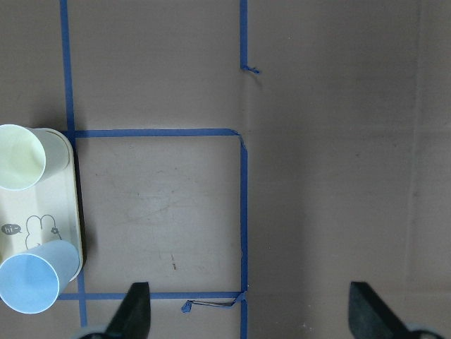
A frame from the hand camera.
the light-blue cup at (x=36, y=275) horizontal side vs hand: Left.
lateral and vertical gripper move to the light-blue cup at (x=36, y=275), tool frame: Left by 0.28 meters, down by 0.12 meters.
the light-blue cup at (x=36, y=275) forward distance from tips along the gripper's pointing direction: 0.29 meters.
